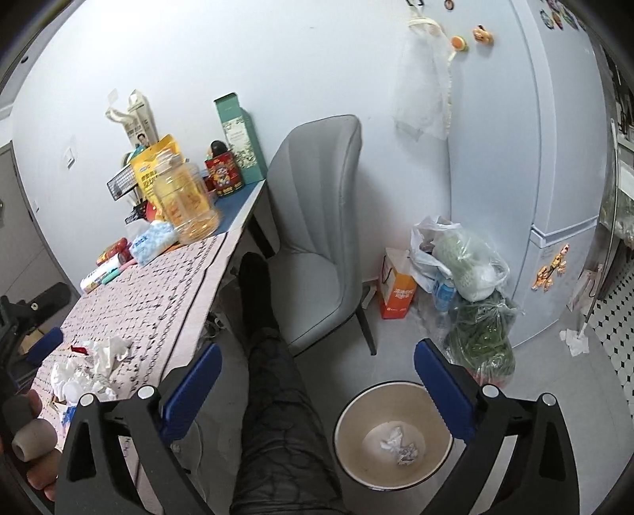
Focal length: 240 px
Input: which one closer to camera, point 263,451 or point 378,101?
a) point 378,101 b) point 263,451
Output: b) point 263,451
Input: depth of point 174,207
a) 47.8 cm b) 103.9 cm
Output: a) 47.8 cm
Input: From where this photo was taken, how far away is point 432,283?
a) 194.2 cm b) 129.5 cm c) 86.4 cm
Output: c) 86.4 cm
Input: Has point 334,421 got more than 40 cm of space between it and the camera?
a) No b) Yes
Output: b) Yes
Input: What's the camera's distance to point 366,397?
a) 47.1 cm b) 88.5 cm
Output: a) 47.1 cm
Input: How far away does point 300,426 sit from the point where this was shot?
a) 51.8 cm b) 78.5 cm c) 34.2 cm d) 118.8 cm
Output: c) 34.2 cm
Input: Please estimate how far point 366,397 lies from point 432,283.
a) 56.7 cm b) 90.7 cm c) 145.2 cm d) 232.4 cm
Output: a) 56.7 cm
